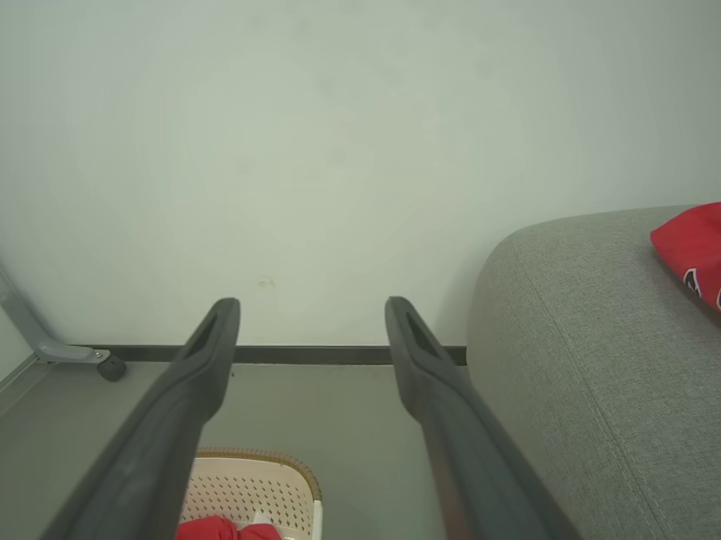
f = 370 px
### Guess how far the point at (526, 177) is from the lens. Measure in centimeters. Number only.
55.2

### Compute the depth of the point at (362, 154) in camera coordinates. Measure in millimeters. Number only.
562

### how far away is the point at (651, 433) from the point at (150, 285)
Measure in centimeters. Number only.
79.8

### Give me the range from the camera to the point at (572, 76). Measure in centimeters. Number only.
48.6

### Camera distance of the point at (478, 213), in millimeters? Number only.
586

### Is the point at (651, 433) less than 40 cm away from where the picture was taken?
Yes

